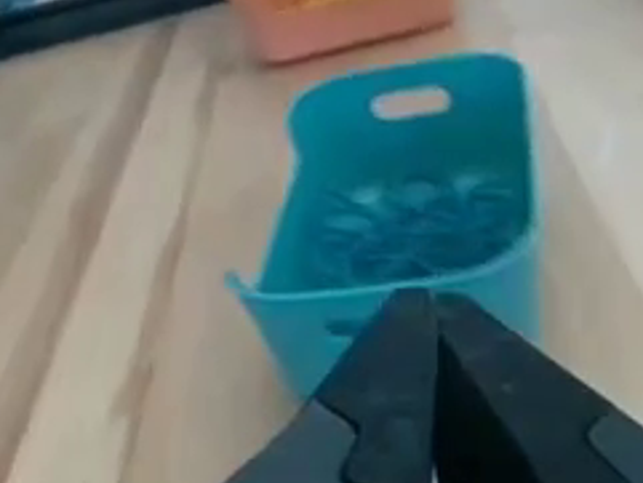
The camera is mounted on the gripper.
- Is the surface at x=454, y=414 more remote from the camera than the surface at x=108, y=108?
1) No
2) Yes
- 1) No
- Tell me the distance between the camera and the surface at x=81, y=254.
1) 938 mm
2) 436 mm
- 2) 436 mm
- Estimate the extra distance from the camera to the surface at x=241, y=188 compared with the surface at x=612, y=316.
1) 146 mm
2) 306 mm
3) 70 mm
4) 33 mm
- 1) 146 mm
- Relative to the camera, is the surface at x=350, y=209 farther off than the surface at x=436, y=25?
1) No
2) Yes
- 1) No
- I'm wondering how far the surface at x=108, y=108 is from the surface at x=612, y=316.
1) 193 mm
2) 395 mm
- 2) 395 mm
